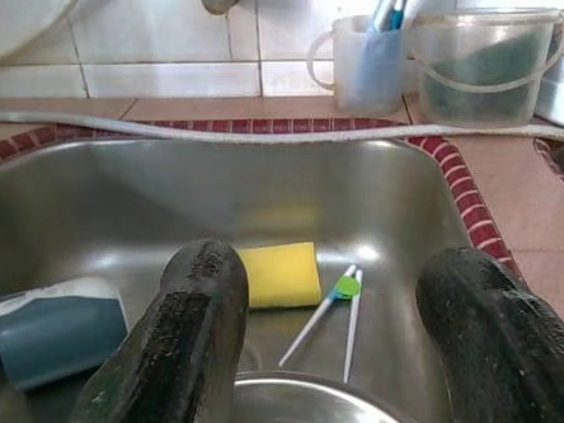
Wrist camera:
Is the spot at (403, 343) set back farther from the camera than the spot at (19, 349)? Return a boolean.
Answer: true
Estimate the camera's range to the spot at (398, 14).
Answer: 17.2 in
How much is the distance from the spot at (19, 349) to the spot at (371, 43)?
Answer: 15.0 in
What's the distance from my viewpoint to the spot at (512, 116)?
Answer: 16.8 in
